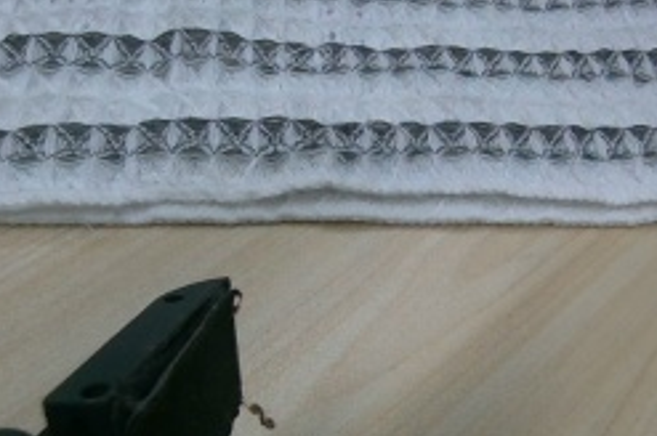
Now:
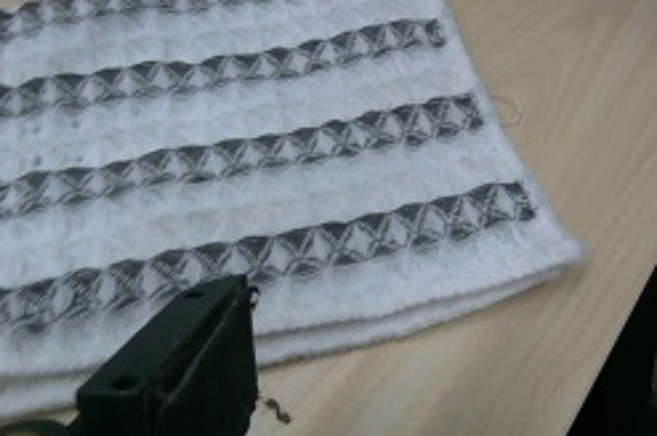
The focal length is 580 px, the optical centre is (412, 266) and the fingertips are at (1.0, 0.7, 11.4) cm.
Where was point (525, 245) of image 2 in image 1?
out of view
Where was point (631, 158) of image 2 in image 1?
out of view
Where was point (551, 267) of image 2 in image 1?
out of view
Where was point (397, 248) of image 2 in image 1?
[631, 156]
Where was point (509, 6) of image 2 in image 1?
out of view
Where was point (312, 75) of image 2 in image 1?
[552, 12]
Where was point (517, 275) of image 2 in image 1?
out of view
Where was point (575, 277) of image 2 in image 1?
out of view
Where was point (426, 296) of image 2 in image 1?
out of view
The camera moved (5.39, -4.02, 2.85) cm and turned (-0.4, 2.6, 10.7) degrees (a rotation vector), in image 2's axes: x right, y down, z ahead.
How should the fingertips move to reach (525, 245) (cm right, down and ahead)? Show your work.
Match in image 1: out of view, so can't triangulate
Depth by eye ≈ 14.9 cm
Right of the camera = (x − centre x) × depth / focal length = (525 − 412) × 14.9 / 580 = 2.9 cm
Down from the camera = (y − centre y) × depth / focal length = (245 − 266) × 14.9 / 580 = -0.5 cm
Offset = (right, down, depth) − fingertips = (2.9, -0.5, 14.9) − (1.0, 0.7, 11.4) = (1.9, -1.2, 3.5) cm
Between the fingers? no
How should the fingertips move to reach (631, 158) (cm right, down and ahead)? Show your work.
Match in image 1: out of view, so can't triangulate
Depth by eye ≈ 17.5 cm
Right of the camera = (x − centre x) × depth / focal length = (631 − 412) × 17.5 / 580 = 6.6 cm
Down from the camera = (y − centre y) × depth / focal length = (158 − 266) × 17.5 / 580 = -3.3 cm
Offset = (right, down, depth) − fingertips = (6.6, -3.3, 17.5) − (1.0, 0.7, 11.4) = (5.6, -4.0, 6.1) cm
Between the fingers? no
